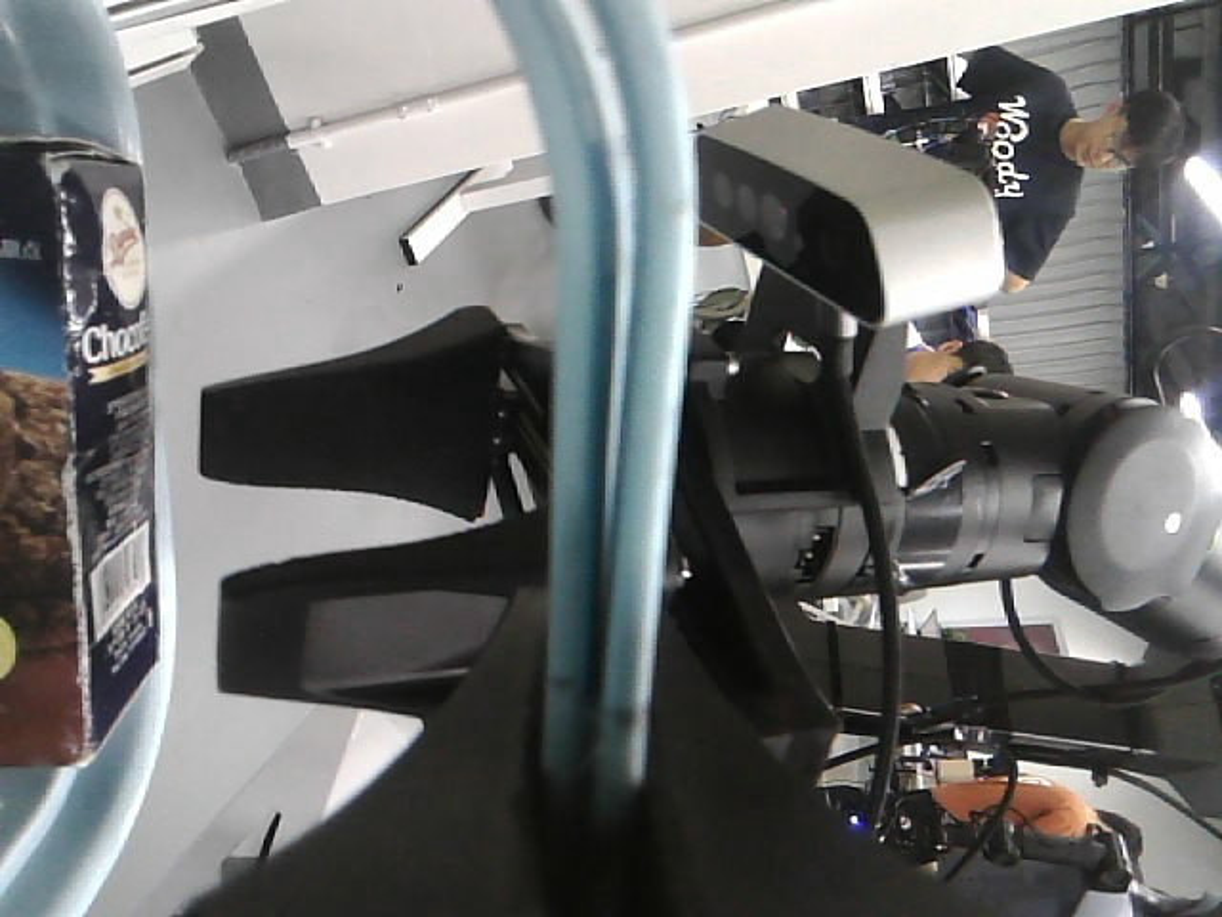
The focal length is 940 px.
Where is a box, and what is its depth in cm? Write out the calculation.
Pixel: (79, 591)
Edge pixels: (79, 146), (79, 761)
Apparent size = 761 - 146 = 615 px
Real size: about 13.1 cm
Distance from the camera = focal length * real size / apparent size = 940 * 13.1 / 615 = 20.0 cm
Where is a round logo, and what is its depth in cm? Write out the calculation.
Pixel: (125, 268)
Edge pixels: (124, 193), (124, 304)
Apparent size = 304 - 193 = 111 px
Real size: about 2.6 cm
Distance from the camera = focal length * real size / apparent size = 940 * 2.6 / 111 = 22.0 cm
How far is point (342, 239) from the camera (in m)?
1.63
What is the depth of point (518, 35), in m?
0.08
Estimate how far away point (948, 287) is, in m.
0.18
